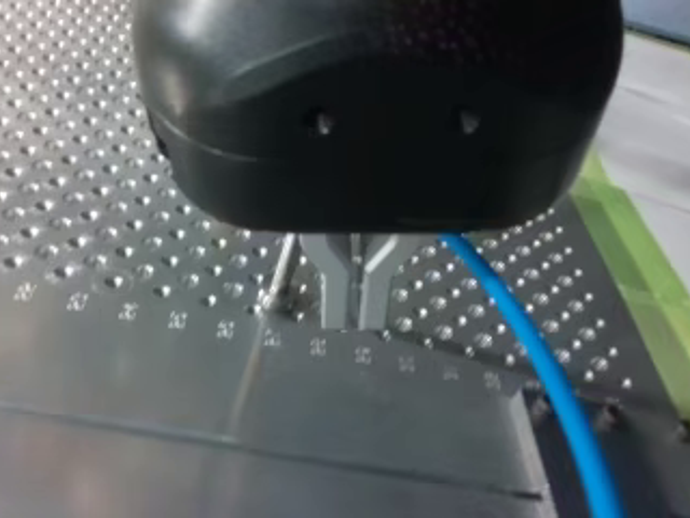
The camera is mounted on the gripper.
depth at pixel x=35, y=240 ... 28 cm.
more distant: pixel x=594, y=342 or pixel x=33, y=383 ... Pixel x=594, y=342.
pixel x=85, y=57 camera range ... 41 cm.
